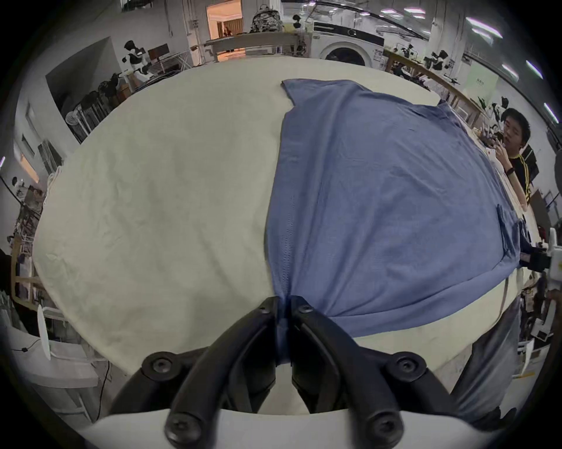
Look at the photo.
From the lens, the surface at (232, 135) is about 19.8 cm away.
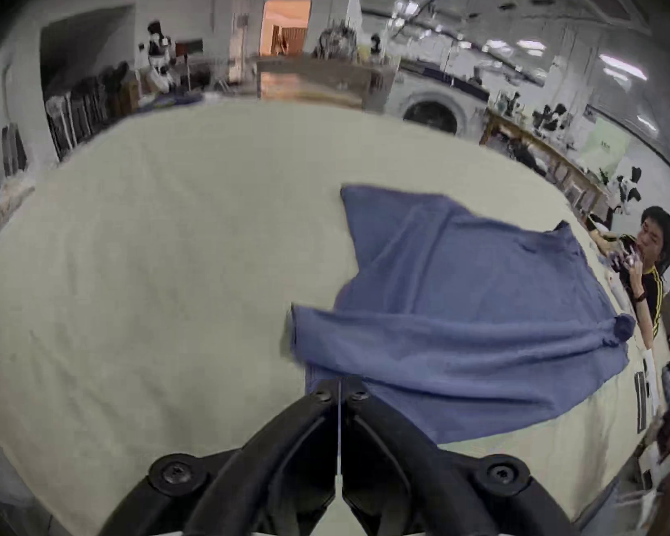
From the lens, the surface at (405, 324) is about 20.3 cm away.
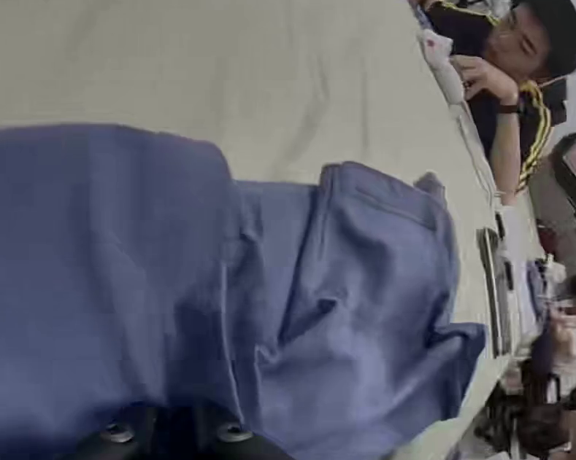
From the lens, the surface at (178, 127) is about 15.8 cm away.
